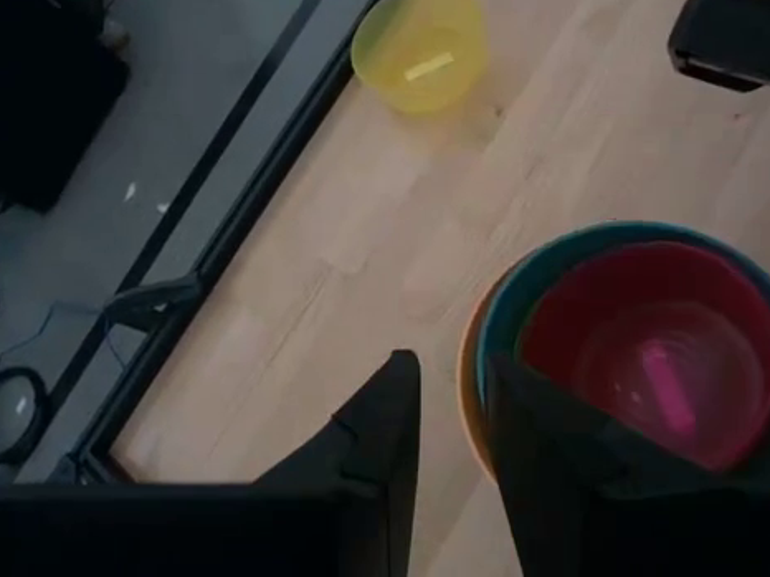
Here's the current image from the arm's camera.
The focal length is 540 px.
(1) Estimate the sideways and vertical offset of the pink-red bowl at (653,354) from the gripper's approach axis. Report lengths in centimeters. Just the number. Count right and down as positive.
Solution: 12.6, 8.3
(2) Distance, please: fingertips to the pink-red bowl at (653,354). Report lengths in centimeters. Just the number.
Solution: 22.7
